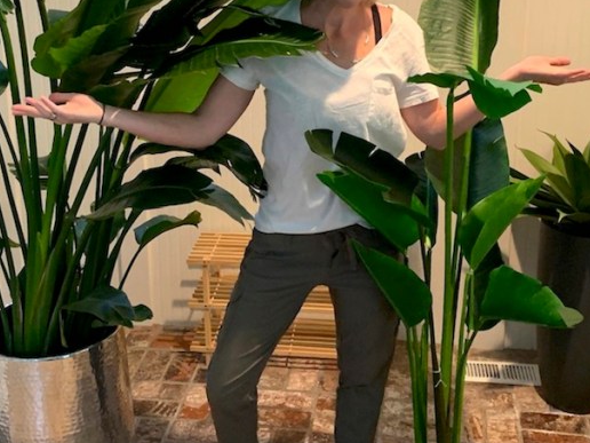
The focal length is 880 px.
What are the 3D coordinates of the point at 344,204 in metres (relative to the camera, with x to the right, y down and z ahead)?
(0.11, -0.04, 1.89)

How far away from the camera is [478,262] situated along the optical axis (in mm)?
1784

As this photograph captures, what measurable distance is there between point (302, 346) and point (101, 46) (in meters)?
1.55

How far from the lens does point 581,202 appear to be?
8.42 feet

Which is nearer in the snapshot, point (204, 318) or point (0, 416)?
point (0, 416)

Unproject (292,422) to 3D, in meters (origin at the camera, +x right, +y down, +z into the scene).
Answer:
(-0.01, 0.59, 2.66)

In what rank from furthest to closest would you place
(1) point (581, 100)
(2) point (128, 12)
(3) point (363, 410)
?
(1) point (581, 100), (3) point (363, 410), (2) point (128, 12)

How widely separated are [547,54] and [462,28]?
106 cm

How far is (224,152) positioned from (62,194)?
0.40 metres

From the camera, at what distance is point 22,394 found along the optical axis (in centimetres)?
208

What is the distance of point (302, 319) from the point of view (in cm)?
308

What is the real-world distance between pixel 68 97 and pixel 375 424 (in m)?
1.01

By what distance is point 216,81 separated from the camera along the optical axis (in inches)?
72.9

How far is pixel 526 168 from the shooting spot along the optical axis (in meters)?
2.86

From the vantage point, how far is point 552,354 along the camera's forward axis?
8.82 ft

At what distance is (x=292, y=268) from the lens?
1.89 meters

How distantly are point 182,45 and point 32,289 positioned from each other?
0.68 m

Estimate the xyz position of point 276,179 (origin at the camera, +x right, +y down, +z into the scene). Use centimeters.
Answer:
(-4, -9, 189)

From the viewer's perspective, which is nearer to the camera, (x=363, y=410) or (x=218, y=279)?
(x=363, y=410)

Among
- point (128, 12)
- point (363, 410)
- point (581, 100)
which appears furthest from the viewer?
point (581, 100)

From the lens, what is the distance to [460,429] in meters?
1.92

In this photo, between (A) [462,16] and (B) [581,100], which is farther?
(B) [581,100]

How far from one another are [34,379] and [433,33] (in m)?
1.20
